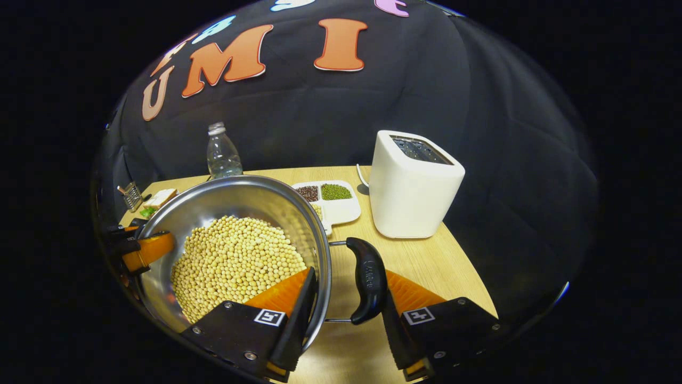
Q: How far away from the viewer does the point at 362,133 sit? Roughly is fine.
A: Roughly 584mm.
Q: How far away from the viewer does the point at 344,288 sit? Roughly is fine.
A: Roughly 206mm.
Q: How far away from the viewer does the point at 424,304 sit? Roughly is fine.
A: Roughly 70mm.
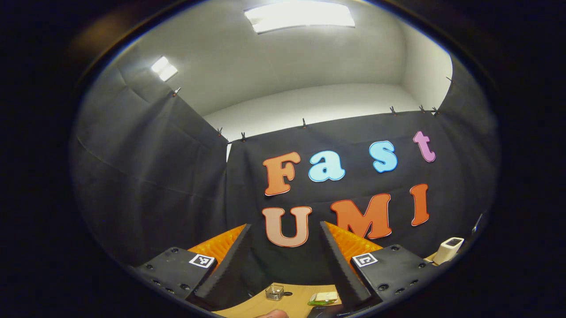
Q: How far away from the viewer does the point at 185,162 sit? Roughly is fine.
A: Roughly 670mm.
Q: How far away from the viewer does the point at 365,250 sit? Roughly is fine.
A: Roughly 70mm.
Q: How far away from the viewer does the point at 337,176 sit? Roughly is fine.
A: Roughly 765mm.
